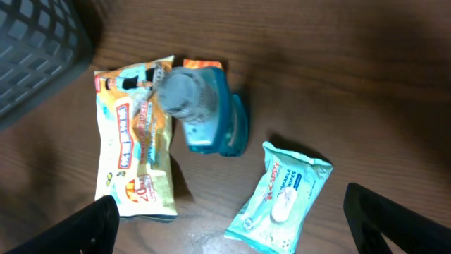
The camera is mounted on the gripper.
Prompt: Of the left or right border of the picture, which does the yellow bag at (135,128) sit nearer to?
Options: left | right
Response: left

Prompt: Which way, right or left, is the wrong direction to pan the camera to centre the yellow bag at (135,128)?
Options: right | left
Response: right

